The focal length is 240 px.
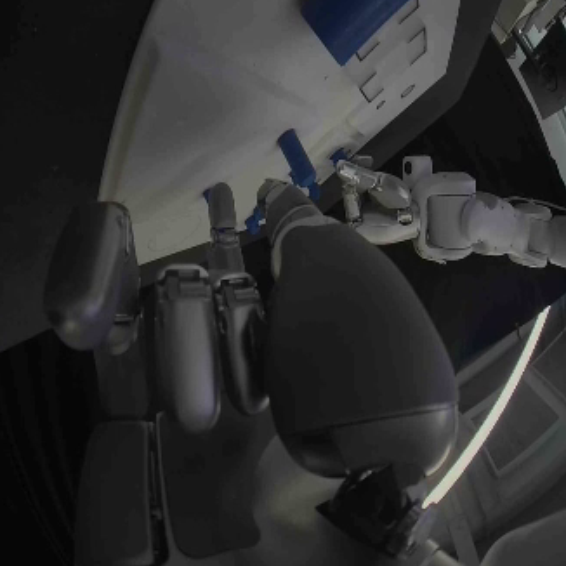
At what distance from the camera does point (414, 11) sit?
0.315 feet

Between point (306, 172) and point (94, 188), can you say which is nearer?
point (94, 188)

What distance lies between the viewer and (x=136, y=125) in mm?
79

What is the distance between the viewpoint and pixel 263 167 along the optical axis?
7.71 inches

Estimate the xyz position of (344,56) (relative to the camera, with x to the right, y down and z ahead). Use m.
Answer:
(0.030, -0.085, 0.087)

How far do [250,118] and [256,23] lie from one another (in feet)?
0.162

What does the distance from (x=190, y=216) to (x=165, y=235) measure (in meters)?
0.031

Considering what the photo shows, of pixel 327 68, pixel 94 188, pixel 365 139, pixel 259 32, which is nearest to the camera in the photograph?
pixel 259 32

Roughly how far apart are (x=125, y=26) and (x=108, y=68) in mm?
18

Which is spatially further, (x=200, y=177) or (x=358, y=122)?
(x=358, y=122)

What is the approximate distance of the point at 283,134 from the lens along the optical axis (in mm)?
162

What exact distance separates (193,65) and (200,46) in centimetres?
1.3

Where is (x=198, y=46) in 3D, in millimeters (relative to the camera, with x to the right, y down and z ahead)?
(-37, -83, 76)

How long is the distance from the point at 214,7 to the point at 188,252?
29.5 cm

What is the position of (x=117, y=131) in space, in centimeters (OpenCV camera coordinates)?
(-8.2, -5.8, 8.7)

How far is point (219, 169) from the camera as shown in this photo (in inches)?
6.02

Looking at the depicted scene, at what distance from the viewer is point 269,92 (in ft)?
0.386

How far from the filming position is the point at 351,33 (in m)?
0.076

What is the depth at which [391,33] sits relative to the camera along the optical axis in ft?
0.358

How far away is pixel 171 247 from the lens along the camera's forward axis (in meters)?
0.255

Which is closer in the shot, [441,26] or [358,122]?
[441,26]

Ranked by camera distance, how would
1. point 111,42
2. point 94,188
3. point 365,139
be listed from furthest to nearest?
point 365,139
point 94,188
point 111,42

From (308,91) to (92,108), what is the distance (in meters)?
0.144
